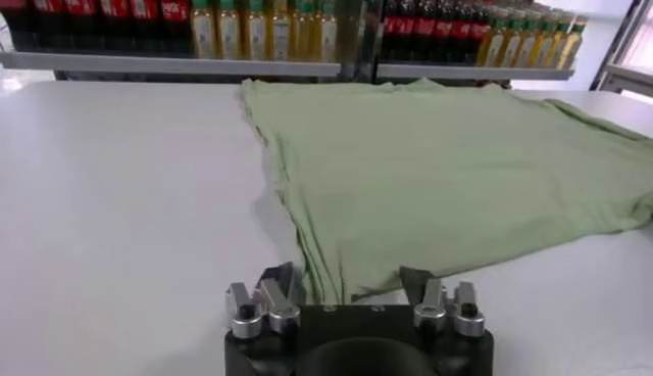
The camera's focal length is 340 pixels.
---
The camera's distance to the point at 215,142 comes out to 39 cm.
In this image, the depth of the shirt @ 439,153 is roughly 41 cm.
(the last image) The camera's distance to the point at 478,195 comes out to 33 cm.
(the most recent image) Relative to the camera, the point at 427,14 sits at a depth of 108 cm.
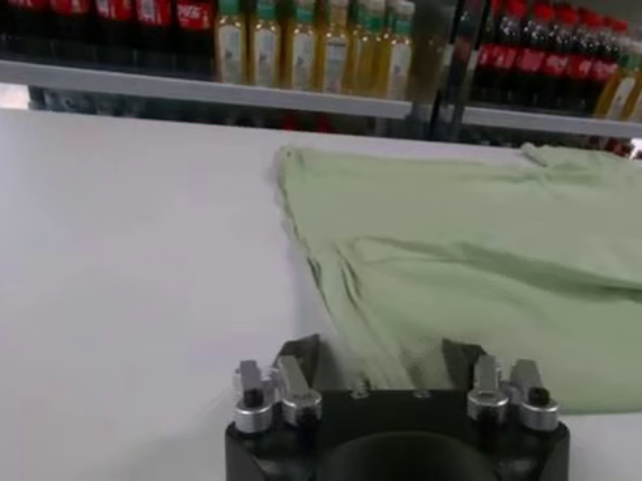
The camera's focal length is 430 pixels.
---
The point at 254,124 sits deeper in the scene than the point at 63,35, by 30 cm.
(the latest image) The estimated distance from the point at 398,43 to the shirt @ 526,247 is 73 cm.
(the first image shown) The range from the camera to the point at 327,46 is 104 cm.
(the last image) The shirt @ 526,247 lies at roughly 35 cm from the camera.
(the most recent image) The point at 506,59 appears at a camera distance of 98 cm.
